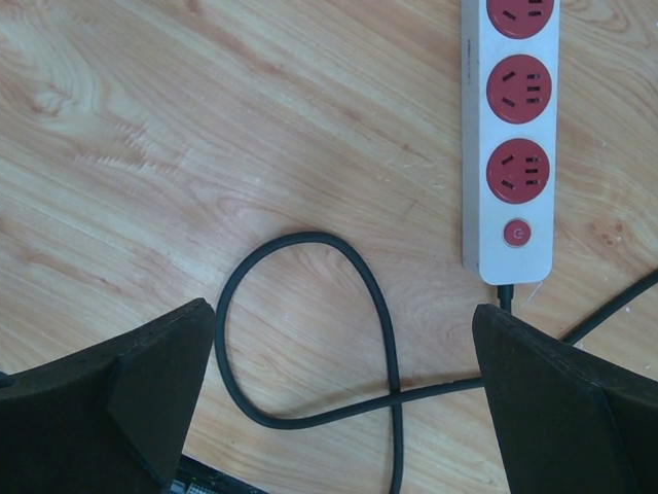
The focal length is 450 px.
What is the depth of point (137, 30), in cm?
25.2
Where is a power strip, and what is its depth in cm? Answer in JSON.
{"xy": [509, 26], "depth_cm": 23.7}
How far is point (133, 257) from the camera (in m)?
0.27
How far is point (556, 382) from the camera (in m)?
0.09
